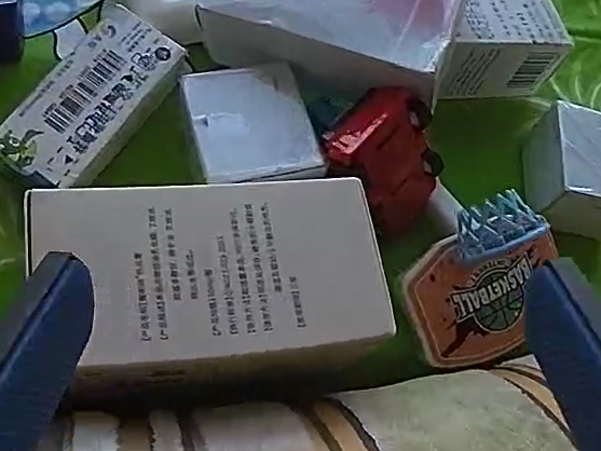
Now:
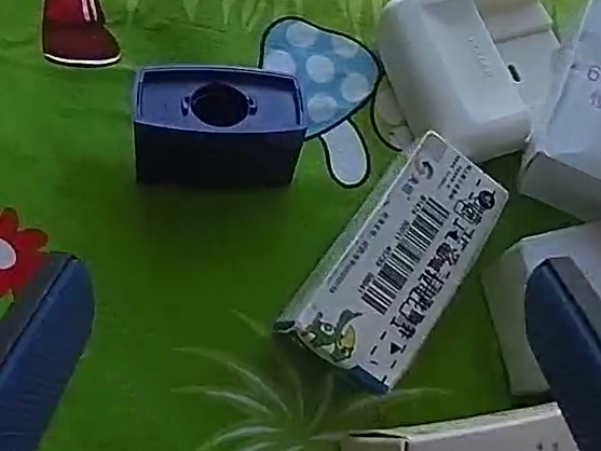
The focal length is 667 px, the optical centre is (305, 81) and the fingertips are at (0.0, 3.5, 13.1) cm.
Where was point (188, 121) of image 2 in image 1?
out of view
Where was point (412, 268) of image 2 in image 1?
[89, 100]
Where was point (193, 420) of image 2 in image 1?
out of view
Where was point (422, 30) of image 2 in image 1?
out of view
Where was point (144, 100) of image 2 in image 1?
out of view
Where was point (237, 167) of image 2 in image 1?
out of view
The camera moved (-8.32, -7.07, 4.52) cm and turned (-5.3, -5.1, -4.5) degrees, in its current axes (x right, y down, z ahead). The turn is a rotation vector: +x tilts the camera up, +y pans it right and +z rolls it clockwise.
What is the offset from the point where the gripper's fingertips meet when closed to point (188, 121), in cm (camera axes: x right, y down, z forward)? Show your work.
In image 1: out of view, so can't triangulate
Depth ≈ 18.3 cm
Right of the camera = (x - centre x) · depth / focal length = (188 - 305) · 18.3 / 667 = -3.2 cm
Down from the camera = (y - centre y) · depth / focal length = (121 - 81) · 18.3 / 667 = 1.1 cm
From the fingertips = (right, down, depth) - fingertips = (-3.2, 1.1, 18.3) - (0.0, 3.5, 13.1) = (-3.2, -2.4, 5.2) cm
Between the fingers? no
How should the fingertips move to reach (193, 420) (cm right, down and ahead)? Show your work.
In image 1: out of view, so can't triangulate
Depth ≈ 16.8 cm
Right of the camera ≈ -3.1 cm
Down from the camera ≈ 9.5 cm
From the fingertips = (right, down, depth) - fingertips = (-3.1, 9.5, 16.8) - (0.0, 3.5, 13.1) = (-3.1, 6.0, 3.7) cm
Between the fingers? no
